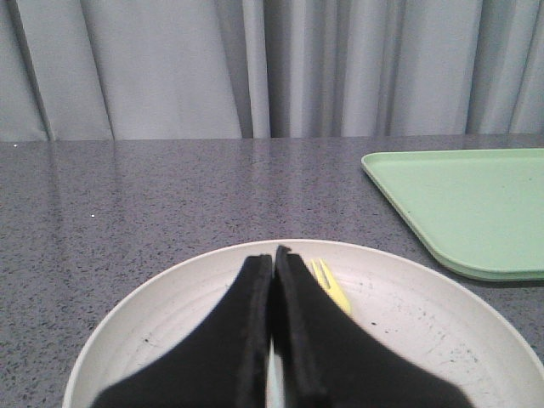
Of point [271, 112] and the plate at [426, 332], the lower depth value goes to the plate at [426, 332].
In the depth comparison of point [290, 394] and point [452, 183], the closer one is point [290, 394].
For point [416, 314] versus point [299, 90], the deeper object is point [299, 90].
The Euclidean distance from point [452, 183] to point [299, 90] measures 0.275 m.
The estimated distance from the plate at [426, 332] to point [530, 66] is 0.563 m.
